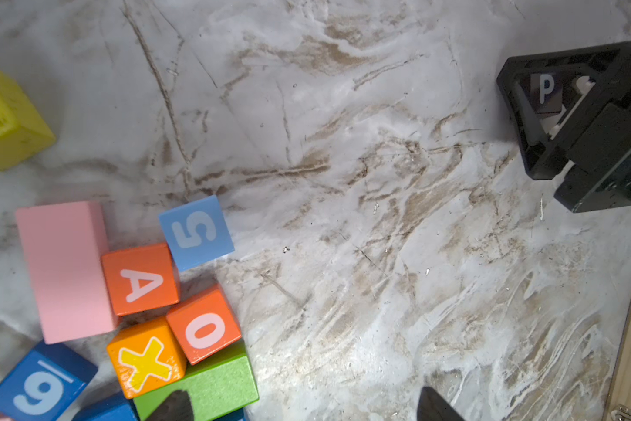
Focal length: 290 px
the pink block at (62, 230) len (cm): 5.9
the pink block at (62, 230) camera distance (cm): 13.3
